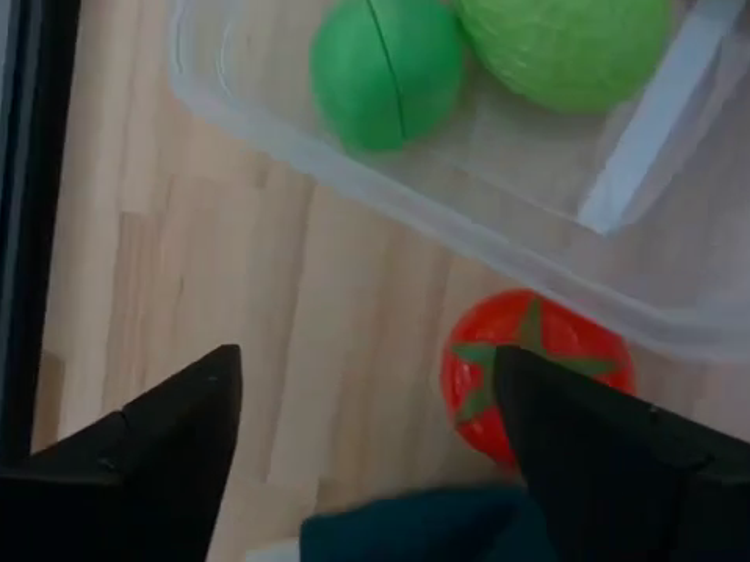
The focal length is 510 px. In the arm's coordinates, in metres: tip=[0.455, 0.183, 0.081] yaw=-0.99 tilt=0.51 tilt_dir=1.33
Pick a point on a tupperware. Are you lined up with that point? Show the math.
Tupperware: at (697, 266)
Where the gripper would land: (431, 341)
Error right in the image ≈ 0.081 m
Error up in the image ≈ 0.026 m
Image right, in the arm's axes = (cos(yaw), sin(yaw)) = (cos(-0.99), sin(-0.99)) = (0.549, -0.836)
Image up, in the arm's axes = (-sin(yaw), cos(yaw)) = (0.836, 0.549)
Move = error right × image right + error up × image up = 0.081 × (0.549, -0.836) + 0.026 × (0.836, 0.549) = (0.066, -0.053) m
New position = tip + move = (0.455, 0.183) + (0.066, -0.053) = (0.521, 0.130) m
Length of the move = √(0.066² + (-0.053)²) = 0.085 m
Lined up (within 0.02 m)? 0.085 ≥ 0.02, so no
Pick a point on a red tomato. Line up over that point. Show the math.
Red tomato: at (575, 340)
Where the gripper would land: (431, 341)
Error right in the image ≈ 0.043 m
Error up in the image ≈ 0.005 m
Image right, in the arm's axes = (cos(yaw), sin(yaw)) = (cos(-0.99), sin(-0.99)) = (0.549, -0.836)
Image up, in the arm's axes = (-sin(yaw), cos(yaw)) = (0.836, 0.549)
Move = error right × image right + error up × image up = 0.043 × (0.549, -0.836) + 0.005 × (0.836, 0.549) = (0.028, -0.033) m
New position = tip + move = (0.455, 0.183) + (0.028, -0.033) = (0.483, 0.150) m
Length of the move = √(0.028² + (-0.033)²) = 0.043 m
Lined up before moving (within 0.02 m)? 0.043 ≥ 0.02, so no
